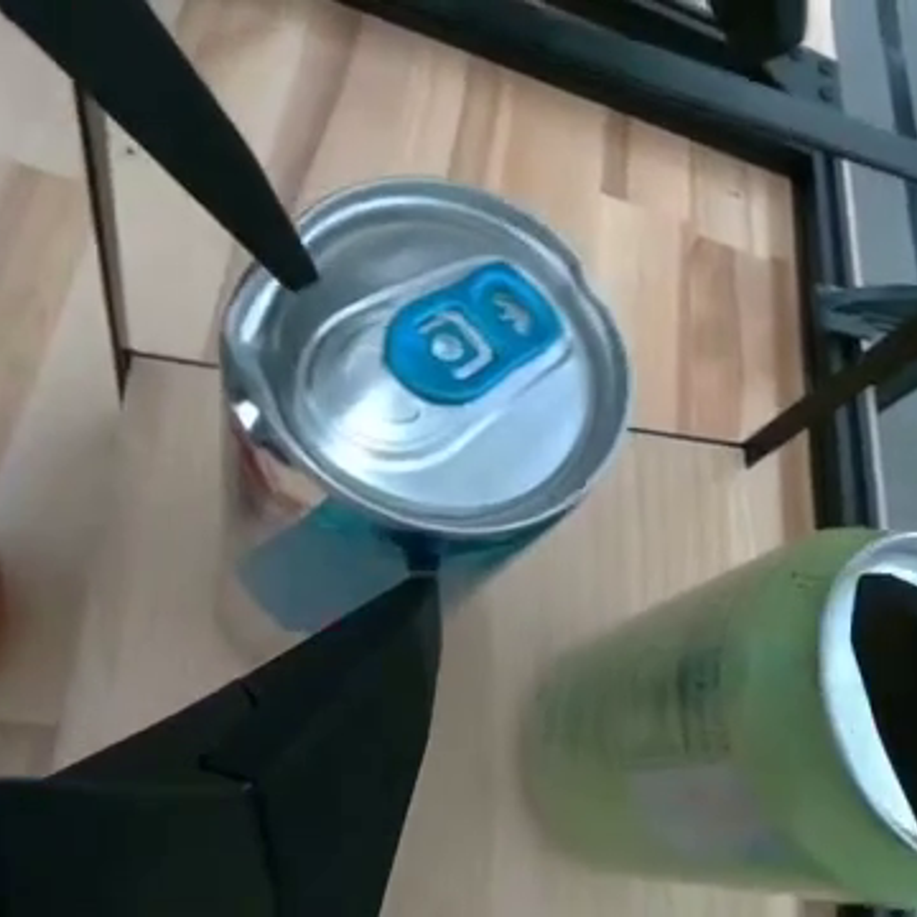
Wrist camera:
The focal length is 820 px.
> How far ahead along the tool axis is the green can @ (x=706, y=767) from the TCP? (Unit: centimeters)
2.1 centimeters
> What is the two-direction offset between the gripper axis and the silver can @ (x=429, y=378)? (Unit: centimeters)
left 3.1 centimeters and up 2.8 centimeters
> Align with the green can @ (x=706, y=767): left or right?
right
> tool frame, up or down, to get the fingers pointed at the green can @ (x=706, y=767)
down
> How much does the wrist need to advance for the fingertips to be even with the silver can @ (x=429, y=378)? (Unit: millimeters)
8 millimeters
